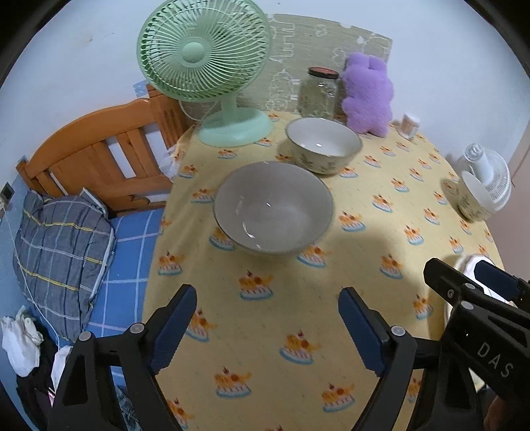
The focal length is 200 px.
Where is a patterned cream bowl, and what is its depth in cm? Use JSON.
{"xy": [323, 144], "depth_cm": 34.2}
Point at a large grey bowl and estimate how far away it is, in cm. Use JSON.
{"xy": [273, 207], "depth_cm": 26.3}
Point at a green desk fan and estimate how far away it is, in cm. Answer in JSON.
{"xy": [205, 66], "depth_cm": 21.6}
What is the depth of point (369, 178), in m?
0.345
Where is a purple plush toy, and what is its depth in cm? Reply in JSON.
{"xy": [368, 92], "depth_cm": 35.8}
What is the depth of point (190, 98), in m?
0.286
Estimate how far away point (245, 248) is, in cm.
18.5
